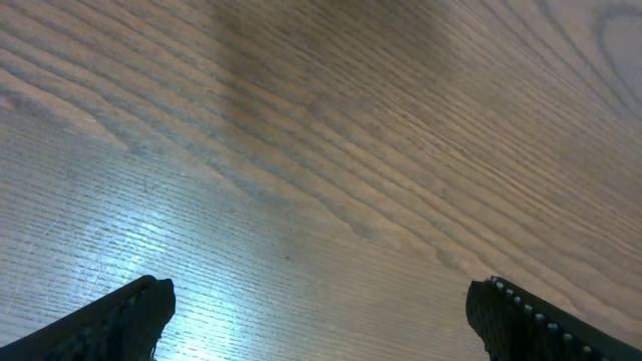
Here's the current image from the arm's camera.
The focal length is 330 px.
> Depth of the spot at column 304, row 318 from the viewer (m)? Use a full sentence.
The camera is separated from the spot at column 304, row 318 by 0.251 meters.
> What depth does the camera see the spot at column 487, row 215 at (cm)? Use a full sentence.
The z-distance from the camera to the spot at column 487, row 215 is 28.1 centimeters.
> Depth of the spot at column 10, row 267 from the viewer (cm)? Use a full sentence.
In camera coordinates, the spot at column 10, row 267 has a depth of 19.2 centimeters.
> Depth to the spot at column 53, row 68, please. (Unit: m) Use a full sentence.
From the viewpoint of this photo, the spot at column 53, row 68 is 0.181 meters away.
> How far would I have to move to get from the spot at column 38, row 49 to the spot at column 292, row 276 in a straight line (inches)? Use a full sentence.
distance from the spot at column 38, row 49 to the spot at column 292, row 276 is roughly 8.1 inches
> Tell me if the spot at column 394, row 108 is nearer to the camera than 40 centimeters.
Yes.
